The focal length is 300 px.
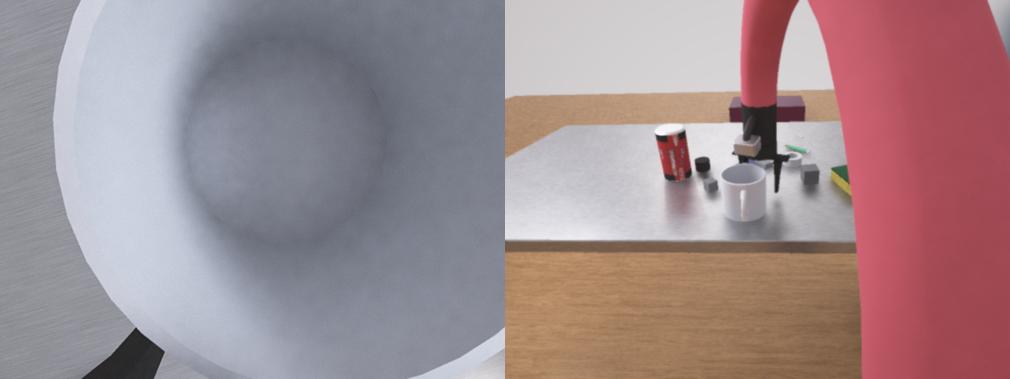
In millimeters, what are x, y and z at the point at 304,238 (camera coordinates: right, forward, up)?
(22, 126, -20)

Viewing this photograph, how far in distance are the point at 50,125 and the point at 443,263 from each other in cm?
14.3

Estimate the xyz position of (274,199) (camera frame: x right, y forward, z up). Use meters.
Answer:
(0.009, 0.123, -0.004)

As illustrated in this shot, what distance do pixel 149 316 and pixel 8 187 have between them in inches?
4.61

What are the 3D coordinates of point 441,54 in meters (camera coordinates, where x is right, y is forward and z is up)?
(0.046, 0.073, 0.033)

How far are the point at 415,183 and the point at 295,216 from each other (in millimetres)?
47

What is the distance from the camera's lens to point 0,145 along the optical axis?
12.4 centimetres

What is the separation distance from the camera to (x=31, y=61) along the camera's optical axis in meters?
0.119

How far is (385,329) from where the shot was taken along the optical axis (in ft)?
0.209

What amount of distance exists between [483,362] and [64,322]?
0.193 metres

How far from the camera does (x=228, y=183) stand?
0.400 ft

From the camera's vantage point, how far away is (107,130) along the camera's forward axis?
5.5 cm

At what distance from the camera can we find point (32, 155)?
0.124m

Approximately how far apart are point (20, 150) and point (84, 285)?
0.063 metres

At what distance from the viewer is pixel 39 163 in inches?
4.92

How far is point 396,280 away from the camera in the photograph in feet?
0.248

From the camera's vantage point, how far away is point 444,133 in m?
0.083
